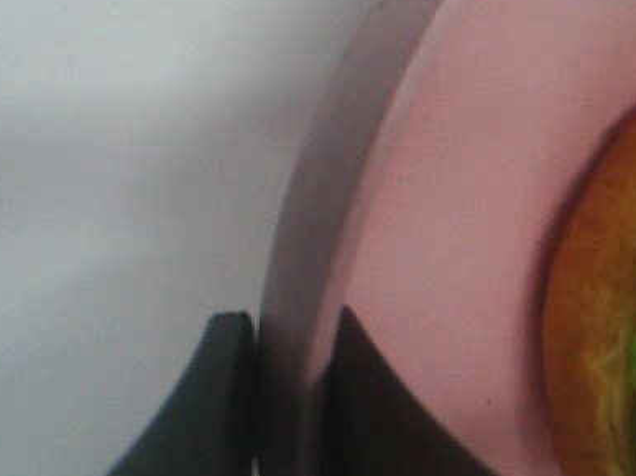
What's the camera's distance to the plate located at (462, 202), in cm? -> 13.1 cm.
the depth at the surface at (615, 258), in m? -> 0.141 m.
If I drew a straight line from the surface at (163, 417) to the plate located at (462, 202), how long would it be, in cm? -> 6.2 cm.
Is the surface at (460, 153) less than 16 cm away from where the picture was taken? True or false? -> True.
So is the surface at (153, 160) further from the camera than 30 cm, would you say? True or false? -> False.
